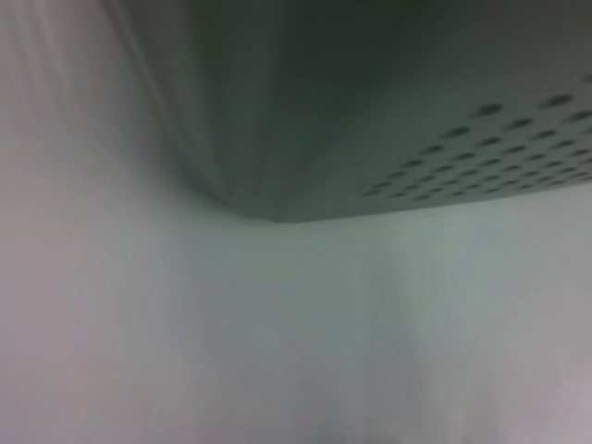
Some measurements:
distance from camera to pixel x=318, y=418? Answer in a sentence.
That's 18.2 cm.
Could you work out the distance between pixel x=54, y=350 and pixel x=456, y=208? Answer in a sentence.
They're about 13.9 cm apart.
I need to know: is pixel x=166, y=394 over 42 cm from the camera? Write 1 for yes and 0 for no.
0
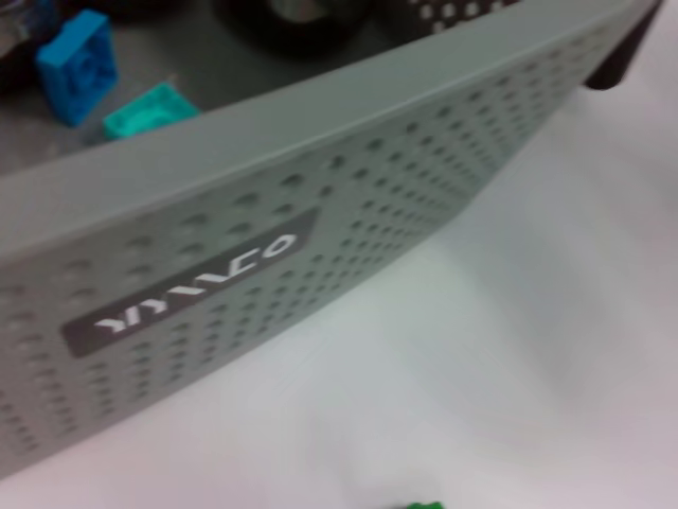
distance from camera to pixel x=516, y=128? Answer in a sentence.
That's 19.9 cm.
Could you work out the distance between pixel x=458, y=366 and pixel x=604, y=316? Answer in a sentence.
They're about 8.0 cm apart.
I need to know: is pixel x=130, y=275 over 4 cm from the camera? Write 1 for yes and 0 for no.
1
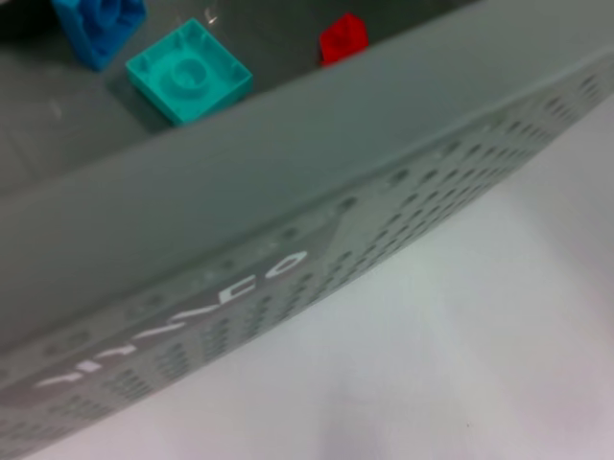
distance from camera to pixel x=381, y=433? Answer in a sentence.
That's 19.3 cm.
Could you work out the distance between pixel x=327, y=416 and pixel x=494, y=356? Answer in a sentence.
They're about 6.4 cm apart.
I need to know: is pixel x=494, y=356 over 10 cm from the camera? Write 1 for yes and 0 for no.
1
